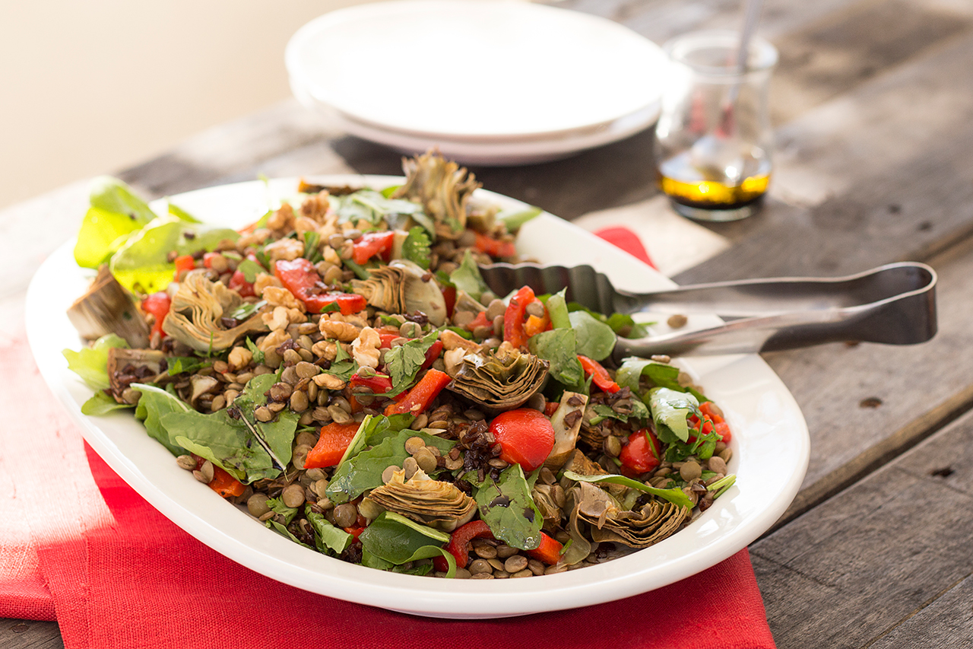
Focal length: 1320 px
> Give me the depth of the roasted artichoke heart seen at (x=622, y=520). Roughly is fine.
19in.
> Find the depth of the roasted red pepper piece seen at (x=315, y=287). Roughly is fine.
23in.
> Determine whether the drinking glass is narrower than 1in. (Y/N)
N.
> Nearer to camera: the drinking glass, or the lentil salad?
The lentil salad.
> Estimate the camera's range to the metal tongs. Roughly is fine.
23in.
